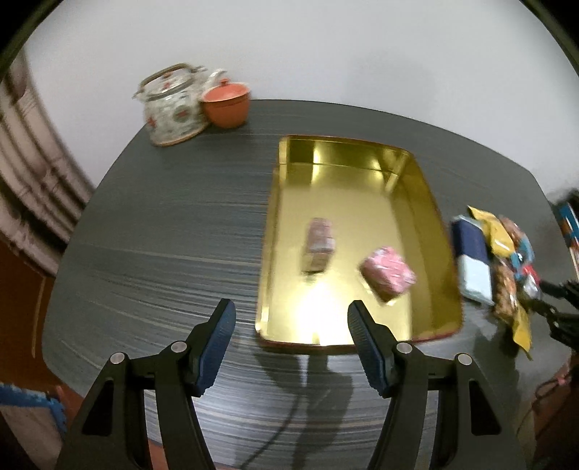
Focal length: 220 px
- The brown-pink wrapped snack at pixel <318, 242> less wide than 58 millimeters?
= yes
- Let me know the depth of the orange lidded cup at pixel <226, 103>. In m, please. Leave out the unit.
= 0.288
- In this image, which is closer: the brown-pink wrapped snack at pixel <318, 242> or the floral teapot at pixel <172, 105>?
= brown-pink wrapped snack
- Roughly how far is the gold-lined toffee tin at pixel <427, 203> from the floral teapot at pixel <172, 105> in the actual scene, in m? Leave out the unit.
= 0.391
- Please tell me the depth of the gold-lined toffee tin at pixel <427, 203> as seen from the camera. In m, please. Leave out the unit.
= 0.218
